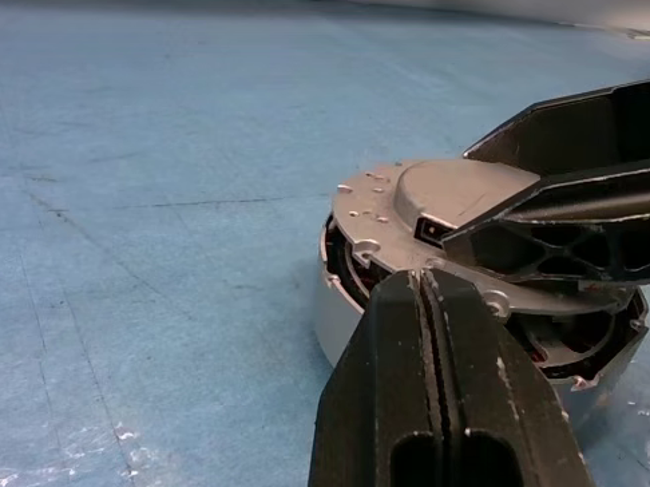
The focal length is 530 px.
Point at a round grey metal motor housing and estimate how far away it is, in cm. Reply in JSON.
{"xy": [581, 332], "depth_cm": 12.6}
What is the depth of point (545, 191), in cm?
10.9
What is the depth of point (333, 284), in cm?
12.8
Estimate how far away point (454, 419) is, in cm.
6.2
